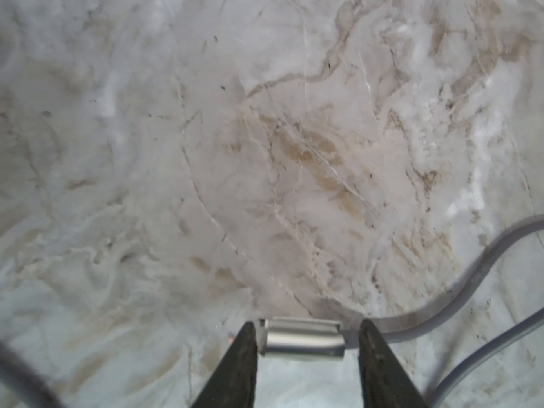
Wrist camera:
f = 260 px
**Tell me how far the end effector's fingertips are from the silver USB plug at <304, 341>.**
6 millimetres

